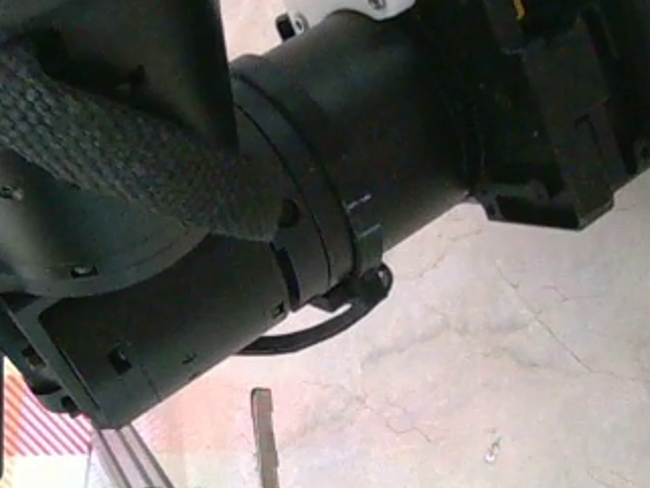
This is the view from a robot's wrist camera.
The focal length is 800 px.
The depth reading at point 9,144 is 9.8 cm.
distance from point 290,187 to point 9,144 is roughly 7.4 cm
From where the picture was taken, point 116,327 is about 15.0 cm away.
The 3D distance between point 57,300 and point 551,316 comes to 17.8 cm.
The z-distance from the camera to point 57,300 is 14.2 cm.
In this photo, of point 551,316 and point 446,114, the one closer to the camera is point 446,114.
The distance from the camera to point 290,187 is 16.5 cm.
